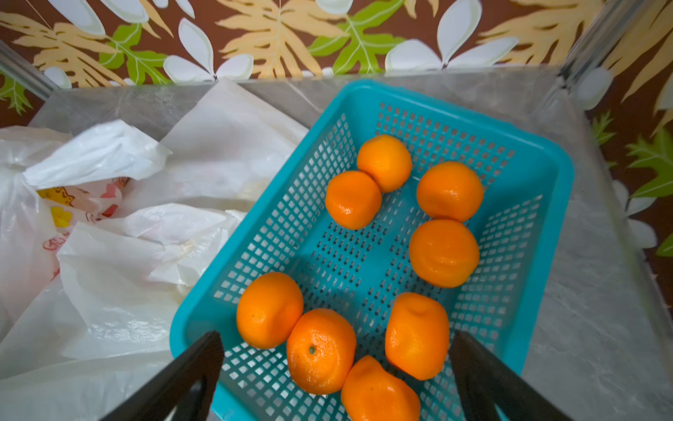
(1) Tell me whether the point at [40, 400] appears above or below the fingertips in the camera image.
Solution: below
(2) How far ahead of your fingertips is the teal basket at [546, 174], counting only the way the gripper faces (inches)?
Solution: 6.3 inches
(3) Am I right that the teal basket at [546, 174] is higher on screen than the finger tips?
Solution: yes
